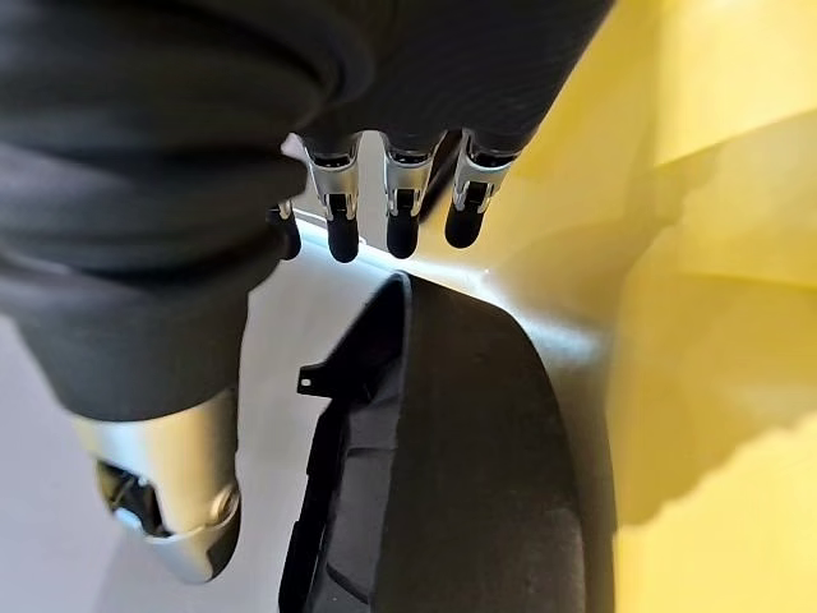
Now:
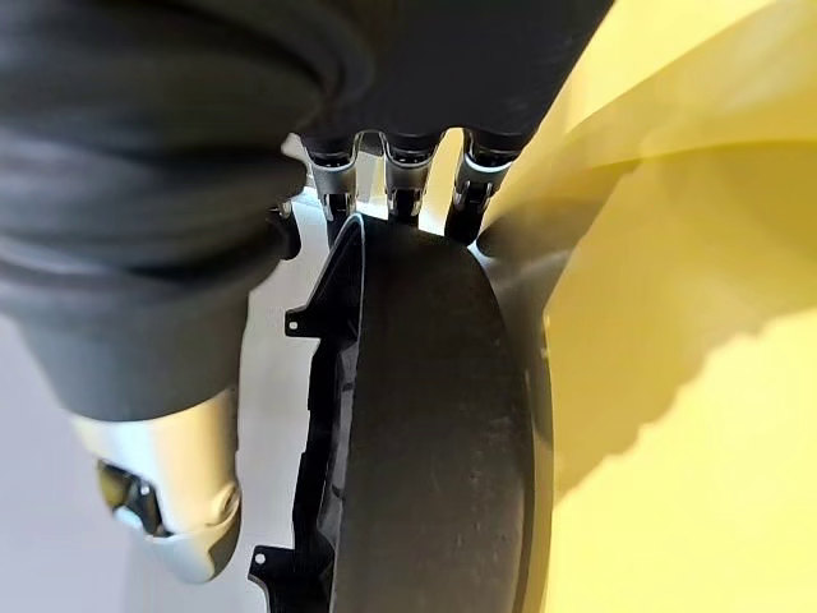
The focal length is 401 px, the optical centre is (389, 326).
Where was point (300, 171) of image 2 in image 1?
on the gripper
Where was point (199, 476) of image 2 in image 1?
on the gripper
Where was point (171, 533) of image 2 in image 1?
on the gripper
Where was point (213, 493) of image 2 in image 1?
on the gripper
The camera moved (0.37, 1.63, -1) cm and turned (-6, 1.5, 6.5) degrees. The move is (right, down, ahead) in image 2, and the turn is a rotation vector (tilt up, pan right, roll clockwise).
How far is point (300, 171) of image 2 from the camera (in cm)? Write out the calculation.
In image 1: it moves with the camera, so can't triangulate
Estimated depth ~ 5.9 cm
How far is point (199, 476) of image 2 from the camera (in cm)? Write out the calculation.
In image 1: it moves with the camera, so can't triangulate
Estimated depth ~ 7.4 cm
